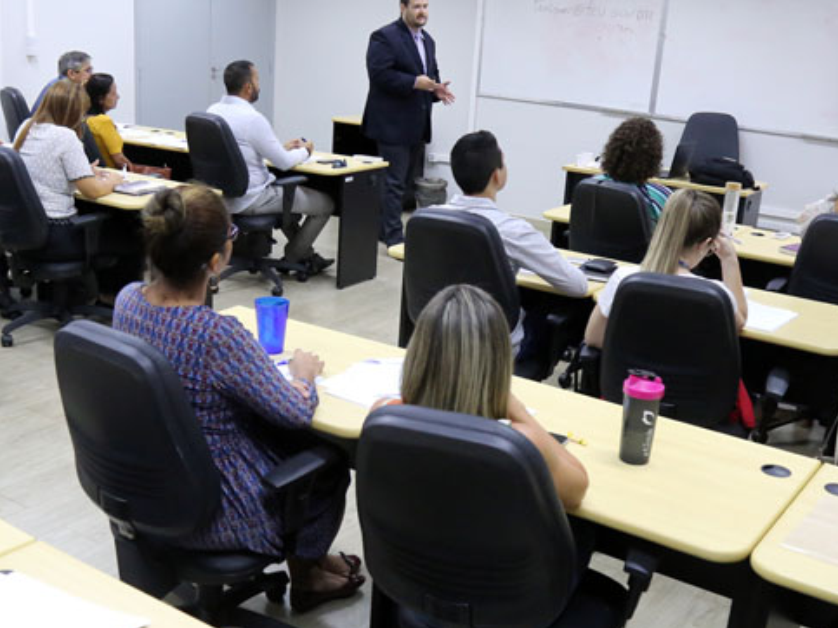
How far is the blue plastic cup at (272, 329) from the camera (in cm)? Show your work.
Edges: (272, 295), (272, 355)
Real size ≈ 16.4 cm
Apparent size = 355 - 295 = 60 px
Focal length ≈ 1060 px
Distance = focal length × real size / apparent size = 1060 × 16.4 / 60 = 289.7 cm
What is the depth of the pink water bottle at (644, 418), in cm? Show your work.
Edges: (647, 371), (626, 464)
Real size ≈ 21.0 cm
Apparent size = √((647 - 626)² + (464 - 371)²) = 95 px
Distance = focal length × real size / apparent size = 1060 × 21.0 / 95 = 234.3 cm
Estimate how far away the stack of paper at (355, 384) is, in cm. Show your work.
Edges: (320, 391), (402, 357)
Real size ≈ 23.2 cm
Apparent size = √((402 - 320)² + (391 - 357)²) = 89 px
Distance = focal length × real size / apparent size = 1060 × 23.2 / 89 = 276.3 cm
